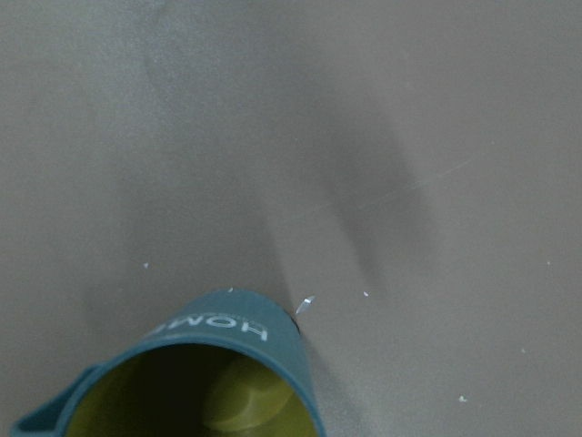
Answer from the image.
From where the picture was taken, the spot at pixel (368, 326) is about 225 millimeters away.
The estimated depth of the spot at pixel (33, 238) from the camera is 220 millimeters.
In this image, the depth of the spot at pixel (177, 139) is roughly 221 millimeters.
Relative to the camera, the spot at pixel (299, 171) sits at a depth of 222 millimeters.
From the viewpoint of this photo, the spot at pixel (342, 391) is 225 millimeters away.
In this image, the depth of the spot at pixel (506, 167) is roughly 224 millimeters.
